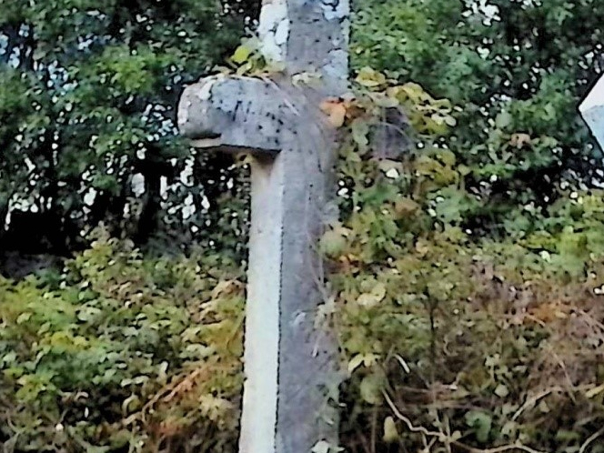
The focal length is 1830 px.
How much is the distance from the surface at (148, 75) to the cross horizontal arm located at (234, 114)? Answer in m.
0.24 m
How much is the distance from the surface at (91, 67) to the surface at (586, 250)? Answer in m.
1.34 m
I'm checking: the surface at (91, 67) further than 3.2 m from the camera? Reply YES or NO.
YES
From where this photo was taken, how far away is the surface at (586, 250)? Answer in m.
4.66 m
